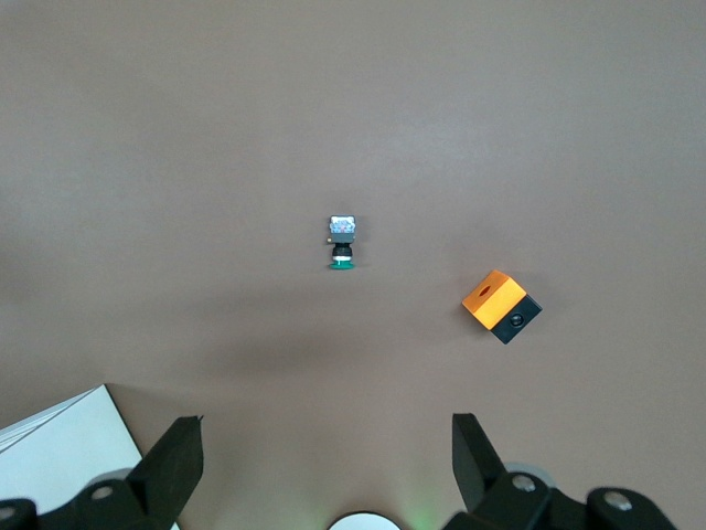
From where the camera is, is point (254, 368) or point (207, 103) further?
point (254, 368)

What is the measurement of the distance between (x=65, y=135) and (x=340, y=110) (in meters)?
0.41

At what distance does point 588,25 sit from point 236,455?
33.15 inches

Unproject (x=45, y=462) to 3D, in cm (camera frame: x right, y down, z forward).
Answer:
(-38.9, 24.5, 53.1)

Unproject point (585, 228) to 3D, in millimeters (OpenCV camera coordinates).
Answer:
(343, -58, 634)

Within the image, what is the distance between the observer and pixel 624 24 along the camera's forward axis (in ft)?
1.94

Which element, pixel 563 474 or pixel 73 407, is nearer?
pixel 73 407

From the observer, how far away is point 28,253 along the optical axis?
2.168 ft

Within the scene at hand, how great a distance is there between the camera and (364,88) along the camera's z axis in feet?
2.02

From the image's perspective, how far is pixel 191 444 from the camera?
0.467 feet

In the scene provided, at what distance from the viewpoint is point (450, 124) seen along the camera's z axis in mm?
619

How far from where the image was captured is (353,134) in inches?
24.57

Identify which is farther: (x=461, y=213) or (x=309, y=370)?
(x=309, y=370)

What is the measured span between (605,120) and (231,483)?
81.4 centimetres

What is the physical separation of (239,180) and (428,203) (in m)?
0.28

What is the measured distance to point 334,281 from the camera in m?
0.66

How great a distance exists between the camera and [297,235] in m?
0.65

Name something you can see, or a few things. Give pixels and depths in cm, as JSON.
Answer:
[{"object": "button", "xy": [341, 243], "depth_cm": 62.8}, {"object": "orange cube", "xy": [501, 305], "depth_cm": 57.9}]
